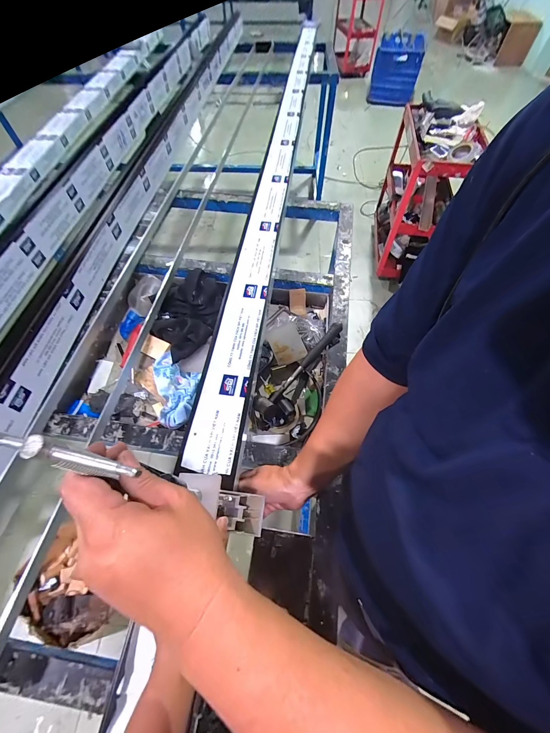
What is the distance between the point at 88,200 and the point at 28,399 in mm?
710

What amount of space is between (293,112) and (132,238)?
3.000 feet

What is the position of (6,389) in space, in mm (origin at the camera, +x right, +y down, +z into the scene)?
(-480, 41, 515)

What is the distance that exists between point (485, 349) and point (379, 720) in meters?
0.223

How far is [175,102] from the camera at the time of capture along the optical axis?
1314 mm

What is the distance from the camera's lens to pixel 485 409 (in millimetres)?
190

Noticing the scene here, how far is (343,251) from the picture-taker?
33.06 inches

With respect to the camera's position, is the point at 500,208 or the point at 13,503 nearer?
the point at 500,208

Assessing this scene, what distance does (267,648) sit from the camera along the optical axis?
172mm

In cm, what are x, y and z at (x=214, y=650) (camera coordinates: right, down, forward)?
(-3.6, 16.8, 17.0)

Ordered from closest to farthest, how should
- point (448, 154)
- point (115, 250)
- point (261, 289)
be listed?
point (261, 289)
point (115, 250)
point (448, 154)

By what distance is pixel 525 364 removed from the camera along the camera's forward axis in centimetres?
17.0

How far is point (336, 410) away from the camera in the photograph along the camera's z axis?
432 mm

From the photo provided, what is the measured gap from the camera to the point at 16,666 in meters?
0.399

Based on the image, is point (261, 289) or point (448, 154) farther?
point (448, 154)

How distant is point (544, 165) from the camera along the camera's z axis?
17.5cm

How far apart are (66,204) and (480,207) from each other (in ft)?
3.543

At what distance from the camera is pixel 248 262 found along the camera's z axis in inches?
28.72

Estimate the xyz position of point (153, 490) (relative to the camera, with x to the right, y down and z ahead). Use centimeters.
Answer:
(-9.3, 9.5, 22.0)

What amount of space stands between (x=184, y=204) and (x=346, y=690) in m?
1.193

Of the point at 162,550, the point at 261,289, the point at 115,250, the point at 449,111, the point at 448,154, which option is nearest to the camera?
the point at 162,550

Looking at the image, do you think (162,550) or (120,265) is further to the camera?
(120,265)

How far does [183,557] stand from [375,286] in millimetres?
1996
